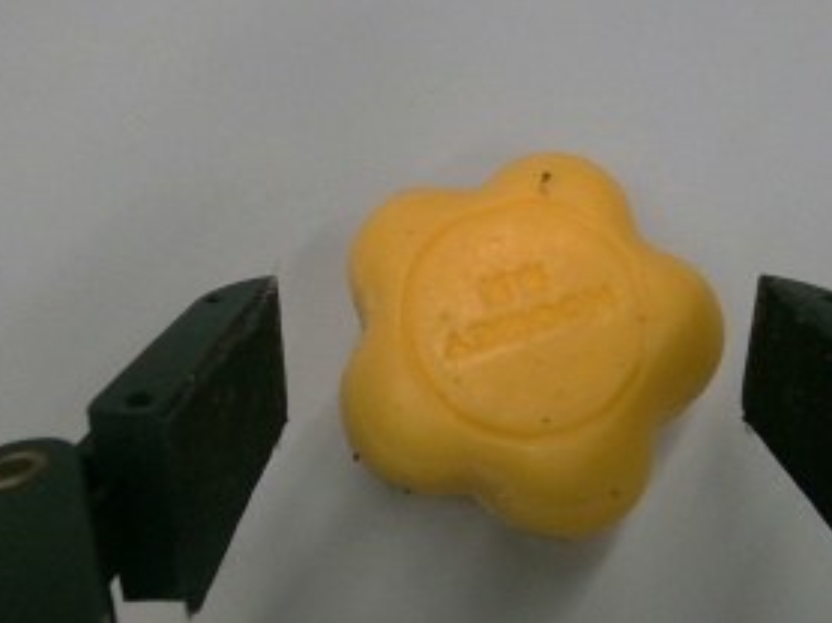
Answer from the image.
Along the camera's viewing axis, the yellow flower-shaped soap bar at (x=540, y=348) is 10.0 centimeters out.
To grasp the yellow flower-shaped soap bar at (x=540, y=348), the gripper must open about 6.1 centimeters.
